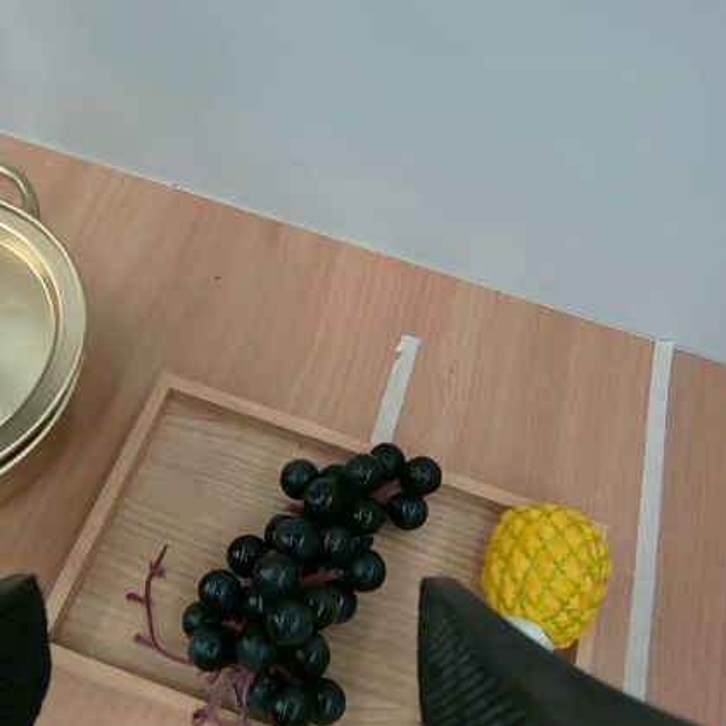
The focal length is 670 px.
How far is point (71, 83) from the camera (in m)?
0.41
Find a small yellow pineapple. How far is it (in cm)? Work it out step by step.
Location: (548, 566)
Edge pixels: (491, 542), (603, 597)
Apparent size = √((603 − 491)² + (597 − 542)²) = 125 px
True size ≈ 5.6 cm
Depth = focal length × true size ÷ apparent size = 670 × 5.6 ÷ 125 = 30.0 cm
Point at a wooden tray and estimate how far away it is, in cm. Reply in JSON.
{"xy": [191, 484], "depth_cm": 36.7}
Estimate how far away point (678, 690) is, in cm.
35.1
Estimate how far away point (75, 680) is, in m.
0.33
